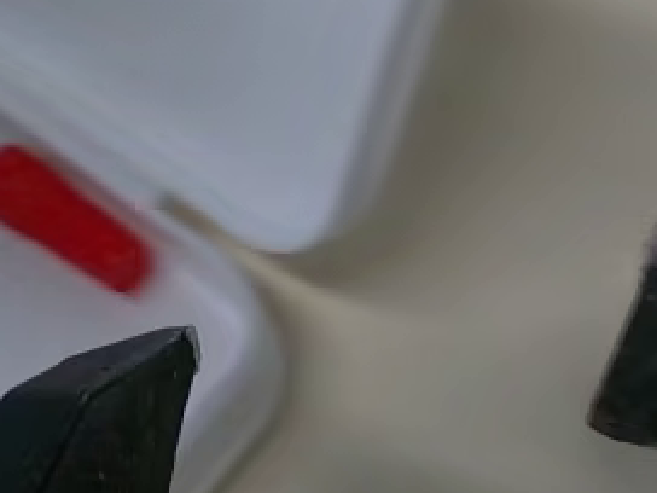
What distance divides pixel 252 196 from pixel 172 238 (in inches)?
0.67

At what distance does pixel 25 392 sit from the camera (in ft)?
0.259

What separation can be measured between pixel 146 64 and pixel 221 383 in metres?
0.054

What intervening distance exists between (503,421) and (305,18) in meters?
0.067

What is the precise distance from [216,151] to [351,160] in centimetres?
2.8

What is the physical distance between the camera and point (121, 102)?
0.549 ft

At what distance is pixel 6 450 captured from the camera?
2.83 inches

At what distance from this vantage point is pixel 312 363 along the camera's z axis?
154mm

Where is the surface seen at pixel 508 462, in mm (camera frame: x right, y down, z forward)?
(27, 32, 141)

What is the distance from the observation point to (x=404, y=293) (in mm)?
158

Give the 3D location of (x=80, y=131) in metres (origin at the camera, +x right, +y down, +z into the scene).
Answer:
(-0.042, -0.020, 0.171)

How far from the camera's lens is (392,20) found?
0.131 m

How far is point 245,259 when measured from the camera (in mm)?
162

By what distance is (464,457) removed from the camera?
143 millimetres

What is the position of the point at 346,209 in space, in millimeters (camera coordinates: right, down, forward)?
(3, -6, 146)

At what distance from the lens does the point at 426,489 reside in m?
0.141

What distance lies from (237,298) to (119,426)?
75 mm
